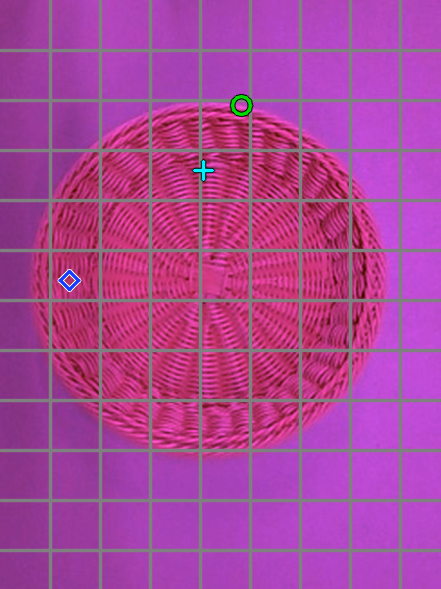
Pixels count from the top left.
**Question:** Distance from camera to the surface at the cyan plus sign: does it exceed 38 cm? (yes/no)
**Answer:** Yes

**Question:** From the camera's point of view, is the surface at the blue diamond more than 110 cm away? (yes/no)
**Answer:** No

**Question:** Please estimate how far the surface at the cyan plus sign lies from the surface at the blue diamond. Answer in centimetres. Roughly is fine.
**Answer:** 15 cm

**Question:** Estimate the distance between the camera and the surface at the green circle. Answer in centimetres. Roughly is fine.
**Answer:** 64 cm

